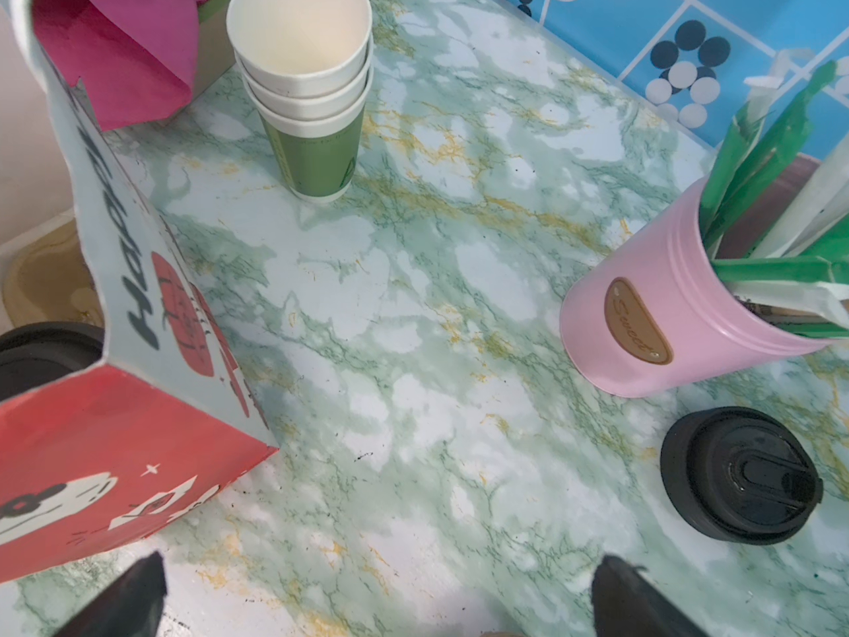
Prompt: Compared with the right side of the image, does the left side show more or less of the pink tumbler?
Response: less

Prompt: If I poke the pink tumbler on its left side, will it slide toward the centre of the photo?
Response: no

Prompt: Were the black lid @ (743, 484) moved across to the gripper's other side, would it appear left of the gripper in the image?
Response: yes

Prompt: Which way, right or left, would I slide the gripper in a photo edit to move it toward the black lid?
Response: right

